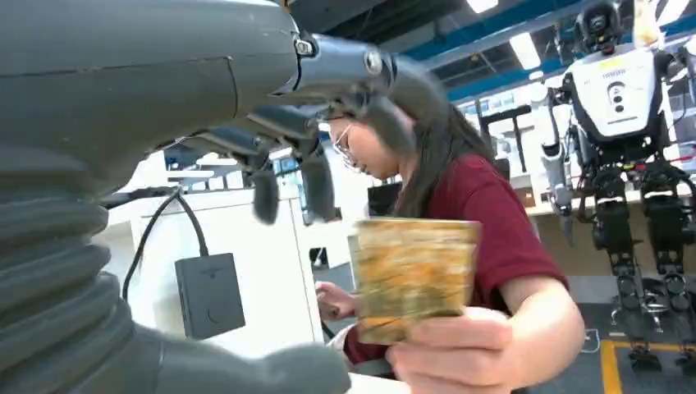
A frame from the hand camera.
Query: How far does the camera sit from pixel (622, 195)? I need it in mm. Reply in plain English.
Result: In this image, the depth of pixel (622, 195) is roughly 1482 millimetres.
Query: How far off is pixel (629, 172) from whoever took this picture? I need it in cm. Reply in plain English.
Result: Pixel (629, 172) has a depth from the camera of 147.4 centimetres.
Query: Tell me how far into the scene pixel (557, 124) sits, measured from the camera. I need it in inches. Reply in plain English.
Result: Pixel (557, 124) is at a depth of 61.4 inches.
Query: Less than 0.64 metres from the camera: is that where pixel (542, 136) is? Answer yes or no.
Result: No.
